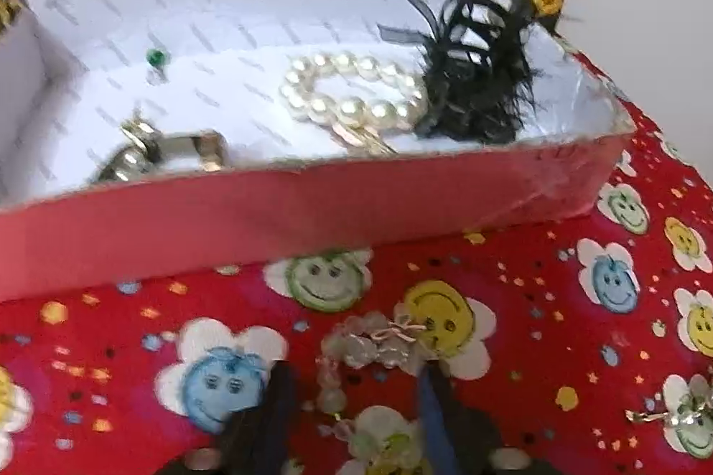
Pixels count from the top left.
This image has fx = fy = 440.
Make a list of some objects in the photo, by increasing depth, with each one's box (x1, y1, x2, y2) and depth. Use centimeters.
1. clear bead bracelet: [315, 306, 438, 417]; 14.2 cm
2. white pearl bracelet: [279, 51, 428, 134]; 19.6 cm

